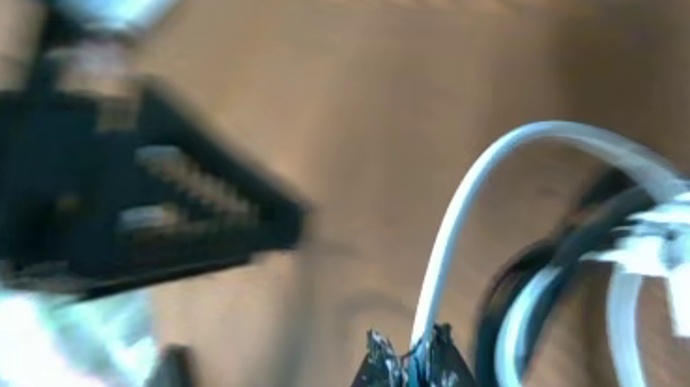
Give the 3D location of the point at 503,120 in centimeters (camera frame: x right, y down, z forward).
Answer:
(8.8, -4.0, 32.9)

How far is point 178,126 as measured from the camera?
0.671 ft

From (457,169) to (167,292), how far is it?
521 millimetres

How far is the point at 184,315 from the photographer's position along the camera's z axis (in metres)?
0.675

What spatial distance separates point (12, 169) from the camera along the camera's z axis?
0.179 m

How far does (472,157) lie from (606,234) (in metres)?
0.131

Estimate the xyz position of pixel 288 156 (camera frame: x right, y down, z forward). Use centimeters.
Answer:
(-5.2, -3.7, 59.5)

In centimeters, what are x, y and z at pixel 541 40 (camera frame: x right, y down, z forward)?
(11.0, -8.6, 32.9)

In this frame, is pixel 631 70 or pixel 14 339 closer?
pixel 631 70

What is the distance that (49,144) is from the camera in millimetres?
184

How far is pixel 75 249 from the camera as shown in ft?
0.601

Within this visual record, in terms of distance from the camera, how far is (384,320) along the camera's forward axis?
353 millimetres

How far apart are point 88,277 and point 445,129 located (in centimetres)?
24.6

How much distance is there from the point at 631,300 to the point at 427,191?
0.162 meters

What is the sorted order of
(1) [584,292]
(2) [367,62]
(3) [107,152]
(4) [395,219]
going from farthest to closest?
(2) [367,62]
(4) [395,219]
(1) [584,292]
(3) [107,152]

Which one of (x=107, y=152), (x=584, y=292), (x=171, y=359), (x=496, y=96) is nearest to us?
(x=107, y=152)

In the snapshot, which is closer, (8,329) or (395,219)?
(395,219)

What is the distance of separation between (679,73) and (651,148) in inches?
1.34

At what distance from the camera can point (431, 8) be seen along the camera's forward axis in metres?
0.461

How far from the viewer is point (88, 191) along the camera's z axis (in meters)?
0.188

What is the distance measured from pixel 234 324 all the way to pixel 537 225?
340 mm

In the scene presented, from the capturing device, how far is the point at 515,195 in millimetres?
298
